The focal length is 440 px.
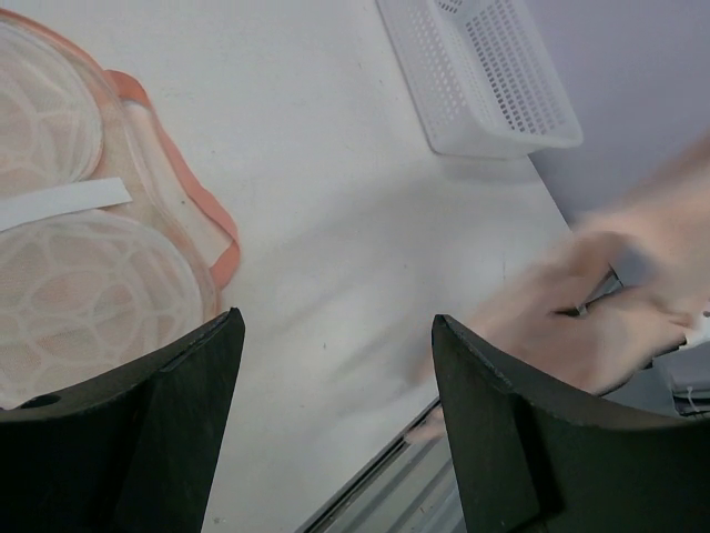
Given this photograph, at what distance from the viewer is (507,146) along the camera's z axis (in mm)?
588

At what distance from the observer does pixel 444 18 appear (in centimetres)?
73.3

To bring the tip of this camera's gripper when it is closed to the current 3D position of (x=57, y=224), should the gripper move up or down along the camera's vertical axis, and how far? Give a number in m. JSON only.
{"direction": "up", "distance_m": 0.049}

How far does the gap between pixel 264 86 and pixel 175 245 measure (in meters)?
0.226

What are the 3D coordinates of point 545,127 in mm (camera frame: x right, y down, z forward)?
(305, -226, 684)

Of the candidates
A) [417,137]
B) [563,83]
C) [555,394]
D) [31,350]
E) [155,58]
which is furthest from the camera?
[563,83]

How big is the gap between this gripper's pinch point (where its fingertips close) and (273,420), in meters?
0.241

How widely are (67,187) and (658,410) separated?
866 mm

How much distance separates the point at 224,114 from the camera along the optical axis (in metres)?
0.430

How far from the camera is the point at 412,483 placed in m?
0.407

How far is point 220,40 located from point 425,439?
466mm

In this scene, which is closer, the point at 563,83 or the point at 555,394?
the point at 555,394

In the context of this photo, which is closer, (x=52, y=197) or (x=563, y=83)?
(x=52, y=197)

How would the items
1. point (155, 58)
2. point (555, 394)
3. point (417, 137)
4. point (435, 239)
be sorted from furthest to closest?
point (417, 137)
point (435, 239)
point (155, 58)
point (555, 394)

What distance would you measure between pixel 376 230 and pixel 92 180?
27.9 centimetres

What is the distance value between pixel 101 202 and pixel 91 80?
0.096 metres

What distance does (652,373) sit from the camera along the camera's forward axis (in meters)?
0.739

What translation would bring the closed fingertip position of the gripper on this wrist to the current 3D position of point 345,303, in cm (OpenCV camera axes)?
(-0.2, 1.7, 28.5)

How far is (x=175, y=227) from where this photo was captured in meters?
0.355

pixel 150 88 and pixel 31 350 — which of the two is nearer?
pixel 31 350

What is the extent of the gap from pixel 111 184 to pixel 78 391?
29.9 cm

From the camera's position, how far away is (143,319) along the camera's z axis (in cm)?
32.0

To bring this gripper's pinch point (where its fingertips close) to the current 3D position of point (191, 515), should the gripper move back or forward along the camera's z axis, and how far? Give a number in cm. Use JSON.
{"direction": "back", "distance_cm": 4.4}

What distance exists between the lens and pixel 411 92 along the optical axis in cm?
61.6

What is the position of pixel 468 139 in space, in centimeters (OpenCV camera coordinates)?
(14.6, -16.5, 54.9)

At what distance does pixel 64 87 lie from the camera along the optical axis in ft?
1.065

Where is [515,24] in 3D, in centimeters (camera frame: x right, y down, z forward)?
(26.4, -39.9, 70.2)
